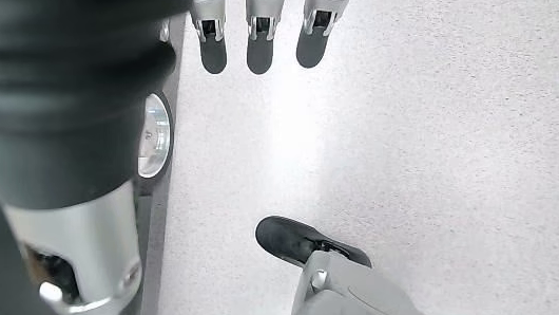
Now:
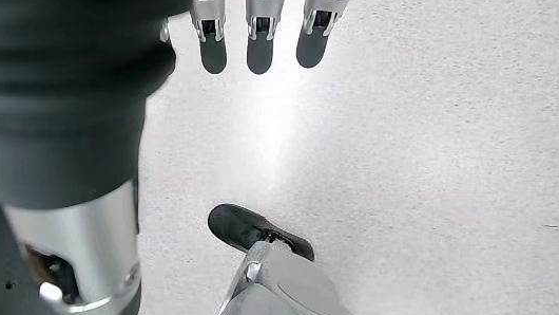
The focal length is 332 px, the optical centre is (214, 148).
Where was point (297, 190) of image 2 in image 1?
[347, 198]
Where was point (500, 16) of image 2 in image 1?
[542, 5]
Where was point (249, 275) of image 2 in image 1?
[314, 284]
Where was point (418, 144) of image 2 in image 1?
[471, 141]
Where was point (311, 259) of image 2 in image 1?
[370, 268]
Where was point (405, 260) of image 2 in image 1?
[471, 265]
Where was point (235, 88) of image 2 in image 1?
[273, 99]
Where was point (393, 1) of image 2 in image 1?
[428, 0]
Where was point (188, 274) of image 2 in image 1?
[238, 291]
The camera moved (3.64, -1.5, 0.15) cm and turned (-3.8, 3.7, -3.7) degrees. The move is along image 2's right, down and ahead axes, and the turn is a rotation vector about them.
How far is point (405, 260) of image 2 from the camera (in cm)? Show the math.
Same point in image 1: (471, 265)
Lens distortion: small
Without the rotation = (471, 265) rotated by (3.8, -3.7, 3.7) degrees = (427, 251)
Shift in x = 427 - 405 = 22 px
Pixels from centre = 427 - 214 = 213 px
Depth = (focal length * move right - pixels from centre * move ahead) / shift = (332 * 3.64 - 213 * 0.15) / 22 = (1208.48 - 31.95) / 22 = 1176.53 / 22 = 53.5 cm
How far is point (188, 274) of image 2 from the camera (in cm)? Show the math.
Same point in image 1: (238, 291)
Lens distortion: small
Without the rotation = (238, 291) rotated by (3.8, -3.7, 3.7) degrees = (208, 266)
Shift in x = 208 - 188 = 20 px
Pixels from centre = 208 - 214 = -6 px
Depth = (focal length * move right - pixels from centre * move ahead) / shift = (332 * 3.64 - (-6) * 0.15) / 20 = (1208.48 - (-0.9)) / 20 = 1209.38 / 20 = 60.5 cm
